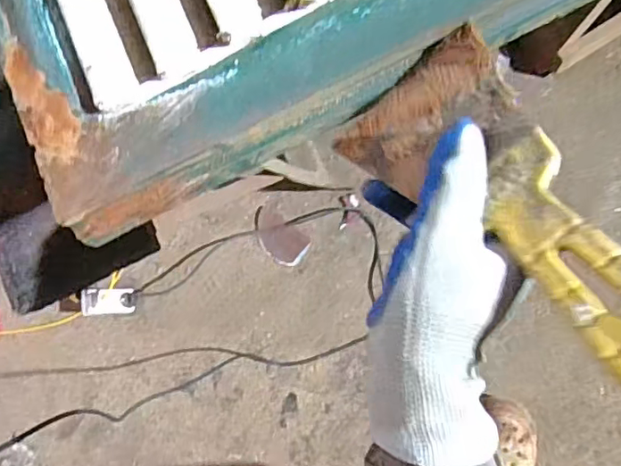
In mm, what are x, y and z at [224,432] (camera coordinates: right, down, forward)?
(-178, 410, 1172)

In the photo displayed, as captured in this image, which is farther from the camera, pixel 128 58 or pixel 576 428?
pixel 576 428

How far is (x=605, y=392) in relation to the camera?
1089 millimetres

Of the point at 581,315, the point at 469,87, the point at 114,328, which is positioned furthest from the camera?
the point at 114,328

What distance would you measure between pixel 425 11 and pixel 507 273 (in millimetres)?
151

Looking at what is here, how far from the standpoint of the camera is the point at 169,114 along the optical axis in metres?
0.324

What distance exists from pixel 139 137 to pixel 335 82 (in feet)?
0.379

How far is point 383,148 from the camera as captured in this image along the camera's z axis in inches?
12.37

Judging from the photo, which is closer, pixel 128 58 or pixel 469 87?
pixel 469 87

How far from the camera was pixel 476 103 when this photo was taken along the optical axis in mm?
293

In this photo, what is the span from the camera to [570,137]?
1134 mm

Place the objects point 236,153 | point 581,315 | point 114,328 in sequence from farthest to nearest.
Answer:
point 114,328 > point 236,153 > point 581,315

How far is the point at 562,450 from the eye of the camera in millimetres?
1099

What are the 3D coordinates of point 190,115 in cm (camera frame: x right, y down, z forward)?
(-6.8, -6.7, 32.2)

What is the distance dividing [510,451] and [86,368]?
86.2 cm

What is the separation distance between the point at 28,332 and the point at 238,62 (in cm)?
113.0

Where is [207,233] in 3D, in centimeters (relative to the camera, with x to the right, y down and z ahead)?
(-22.0, 0.1, 121.4)

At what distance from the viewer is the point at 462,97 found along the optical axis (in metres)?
0.299

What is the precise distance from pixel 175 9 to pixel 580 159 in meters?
0.994

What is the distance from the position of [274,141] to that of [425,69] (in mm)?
93

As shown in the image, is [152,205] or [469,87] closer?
[469,87]

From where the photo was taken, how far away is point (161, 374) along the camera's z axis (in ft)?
3.921

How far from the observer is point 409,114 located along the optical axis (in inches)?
12.35
